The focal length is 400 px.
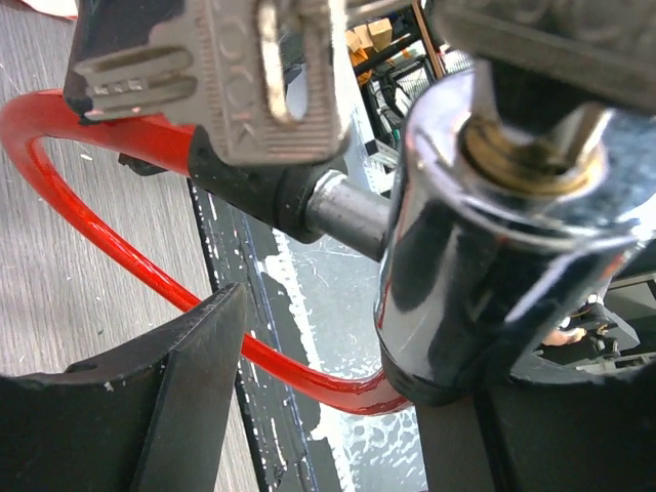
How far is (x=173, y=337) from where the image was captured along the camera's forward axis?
0.304ft

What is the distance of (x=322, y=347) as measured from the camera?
0.491 meters

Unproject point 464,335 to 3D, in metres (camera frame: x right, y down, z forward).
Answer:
(0.021, 0.013, 0.061)

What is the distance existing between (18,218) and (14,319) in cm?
6.5

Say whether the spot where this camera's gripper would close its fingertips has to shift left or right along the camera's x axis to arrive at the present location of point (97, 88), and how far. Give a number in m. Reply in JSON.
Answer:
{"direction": "left", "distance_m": 0.047}

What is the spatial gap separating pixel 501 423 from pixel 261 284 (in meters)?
0.384

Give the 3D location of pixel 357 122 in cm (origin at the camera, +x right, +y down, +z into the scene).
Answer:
(6.2, -26.9, 86.3)

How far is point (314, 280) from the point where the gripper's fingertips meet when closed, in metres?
0.375

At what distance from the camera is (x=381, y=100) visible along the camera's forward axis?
3.916 metres

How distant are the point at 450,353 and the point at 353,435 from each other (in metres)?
0.473

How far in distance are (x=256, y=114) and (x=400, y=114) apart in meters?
4.164

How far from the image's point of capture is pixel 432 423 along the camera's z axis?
10.3 cm

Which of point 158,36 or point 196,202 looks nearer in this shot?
point 158,36

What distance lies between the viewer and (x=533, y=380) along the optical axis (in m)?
0.063

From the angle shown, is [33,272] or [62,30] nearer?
[33,272]

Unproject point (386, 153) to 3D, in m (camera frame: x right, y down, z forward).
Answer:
(0.132, -0.212, 0.903)

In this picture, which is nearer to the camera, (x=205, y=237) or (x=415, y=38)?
(x=205, y=237)

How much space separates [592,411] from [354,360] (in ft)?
1.685

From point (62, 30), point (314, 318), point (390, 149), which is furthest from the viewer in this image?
point (390, 149)

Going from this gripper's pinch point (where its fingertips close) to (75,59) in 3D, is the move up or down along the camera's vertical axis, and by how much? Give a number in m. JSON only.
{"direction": "up", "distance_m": 0.058}

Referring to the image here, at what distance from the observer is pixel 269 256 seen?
18.04 inches

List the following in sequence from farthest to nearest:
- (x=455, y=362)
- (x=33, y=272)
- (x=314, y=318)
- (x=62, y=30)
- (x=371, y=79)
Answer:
(x=371, y=79) > (x=314, y=318) > (x=62, y=30) > (x=33, y=272) > (x=455, y=362)

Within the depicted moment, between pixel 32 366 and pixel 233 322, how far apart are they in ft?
0.622

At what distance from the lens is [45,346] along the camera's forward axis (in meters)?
0.245

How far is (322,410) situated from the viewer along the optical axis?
452mm

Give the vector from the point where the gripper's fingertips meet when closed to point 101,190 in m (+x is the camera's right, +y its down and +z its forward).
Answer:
(-0.174, -0.062, 0.161)

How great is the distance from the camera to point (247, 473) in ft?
1.127
